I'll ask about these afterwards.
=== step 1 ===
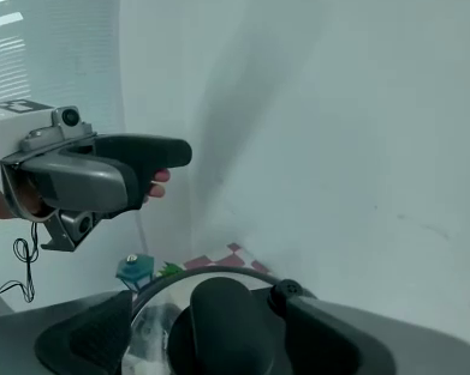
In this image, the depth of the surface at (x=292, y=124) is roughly 40.8 cm.
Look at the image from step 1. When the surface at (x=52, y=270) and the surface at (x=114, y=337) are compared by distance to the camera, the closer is the surface at (x=114, y=337).
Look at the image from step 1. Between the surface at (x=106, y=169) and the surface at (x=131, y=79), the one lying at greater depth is the surface at (x=131, y=79).
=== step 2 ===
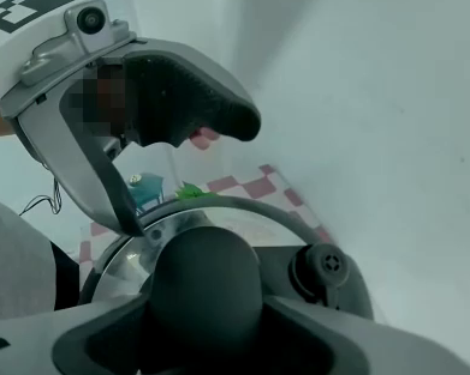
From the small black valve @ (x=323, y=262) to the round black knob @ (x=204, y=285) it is 8.1 cm.
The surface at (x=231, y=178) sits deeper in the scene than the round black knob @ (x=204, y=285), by 43.9 cm.
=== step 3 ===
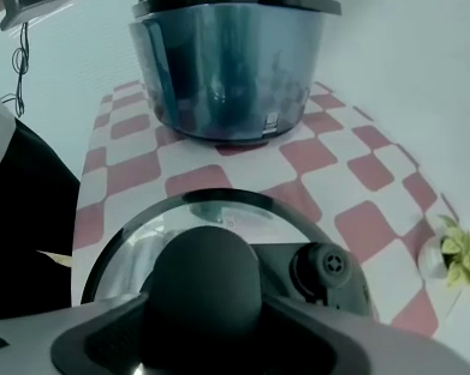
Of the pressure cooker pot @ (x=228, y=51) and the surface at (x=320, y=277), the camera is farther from the pressure cooker pot @ (x=228, y=51).
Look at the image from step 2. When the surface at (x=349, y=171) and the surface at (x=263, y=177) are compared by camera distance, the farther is the surface at (x=263, y=177).
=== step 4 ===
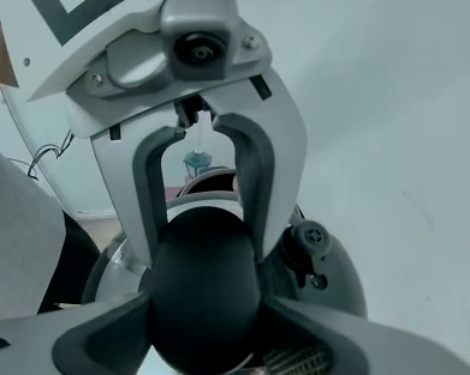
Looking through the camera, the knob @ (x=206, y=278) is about 9.3 cm away.
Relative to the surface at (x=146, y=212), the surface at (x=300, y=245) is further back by 2.4 cm.
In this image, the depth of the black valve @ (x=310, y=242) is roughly 11.7 cm.
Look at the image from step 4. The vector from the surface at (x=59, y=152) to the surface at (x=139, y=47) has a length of 135.0 cm.
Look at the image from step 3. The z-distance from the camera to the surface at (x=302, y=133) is 30.8 cm.
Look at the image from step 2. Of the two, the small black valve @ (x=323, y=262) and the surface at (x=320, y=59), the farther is the surface at (x=320, y=59).
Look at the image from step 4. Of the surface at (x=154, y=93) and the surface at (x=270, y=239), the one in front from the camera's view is the surface at (x=154, y=93).
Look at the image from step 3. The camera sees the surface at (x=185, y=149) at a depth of 26.9 cm.
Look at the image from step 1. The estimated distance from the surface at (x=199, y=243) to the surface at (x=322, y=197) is 77.0 cm.
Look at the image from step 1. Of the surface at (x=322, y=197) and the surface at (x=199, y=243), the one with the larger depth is the surface at (x=199, y=243).
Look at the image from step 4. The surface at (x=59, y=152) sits 85.5 cm from the camera.
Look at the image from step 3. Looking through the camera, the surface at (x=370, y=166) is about 27.4 cm away.
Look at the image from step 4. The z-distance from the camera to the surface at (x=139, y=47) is 6.1 cm.
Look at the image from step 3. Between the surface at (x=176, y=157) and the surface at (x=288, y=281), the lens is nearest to the surface at (x=288, y=281).
